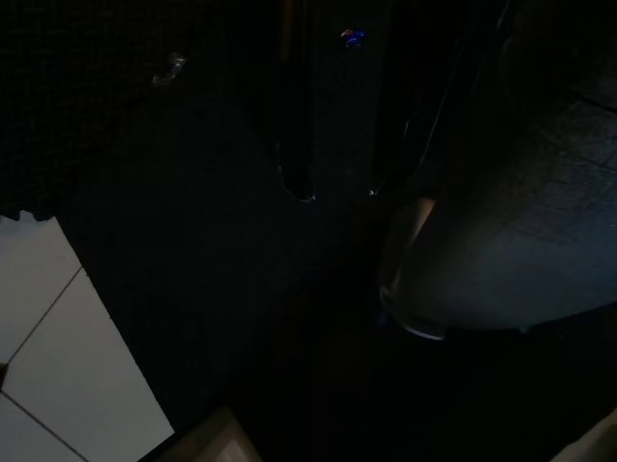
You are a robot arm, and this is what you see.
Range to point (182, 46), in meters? ~0.646 meters
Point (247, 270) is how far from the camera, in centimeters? ~59.6 centimeters
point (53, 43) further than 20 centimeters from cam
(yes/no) yes
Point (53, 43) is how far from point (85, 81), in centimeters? ~6.1 centimeters
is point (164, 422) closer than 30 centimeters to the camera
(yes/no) no
